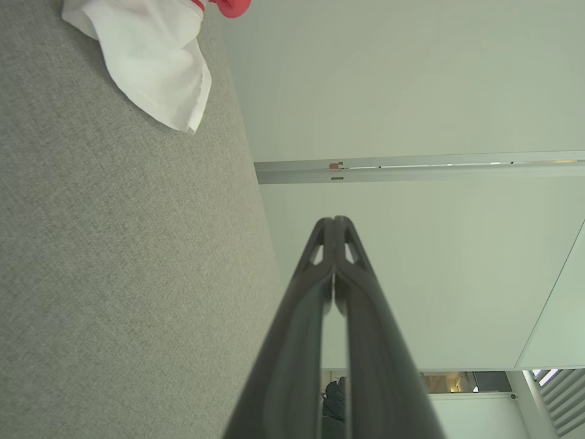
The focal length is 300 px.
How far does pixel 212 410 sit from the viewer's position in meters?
0.323

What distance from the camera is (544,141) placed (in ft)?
2.207

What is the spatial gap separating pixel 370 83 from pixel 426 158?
25.1 centimetres

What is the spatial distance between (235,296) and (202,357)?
0.086 meters

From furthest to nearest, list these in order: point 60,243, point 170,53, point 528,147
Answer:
point 528,147 → point 170,53 → point 60,243

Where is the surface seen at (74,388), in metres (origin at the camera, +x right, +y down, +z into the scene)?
(-0.124, 0.096, 0.177)

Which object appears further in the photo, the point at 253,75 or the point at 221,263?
the point at 253,75

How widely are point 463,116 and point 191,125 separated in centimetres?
68.6

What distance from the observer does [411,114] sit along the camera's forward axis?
0.698 metres

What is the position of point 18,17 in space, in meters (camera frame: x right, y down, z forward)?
(-0.127, -0.094, 0.138)

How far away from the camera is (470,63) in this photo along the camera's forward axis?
607 mm

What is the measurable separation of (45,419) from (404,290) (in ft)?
3.461

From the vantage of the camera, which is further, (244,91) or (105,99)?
(244,91)

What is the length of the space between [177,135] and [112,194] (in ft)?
0.276

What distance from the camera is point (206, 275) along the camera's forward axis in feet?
1.013

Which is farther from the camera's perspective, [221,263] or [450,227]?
[450,227]

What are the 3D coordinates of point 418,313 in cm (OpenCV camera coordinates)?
(49.2, 36.8, 112.2)

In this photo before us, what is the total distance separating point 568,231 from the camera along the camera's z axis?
2.641 feet

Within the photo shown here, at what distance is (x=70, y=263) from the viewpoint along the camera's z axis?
0.172 metres

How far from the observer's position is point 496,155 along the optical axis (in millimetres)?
712

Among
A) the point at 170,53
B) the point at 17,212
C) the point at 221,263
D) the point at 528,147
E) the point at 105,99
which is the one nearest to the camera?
the point at 17,212

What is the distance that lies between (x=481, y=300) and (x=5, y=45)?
1277 millimetres

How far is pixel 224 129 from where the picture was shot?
1.149ft
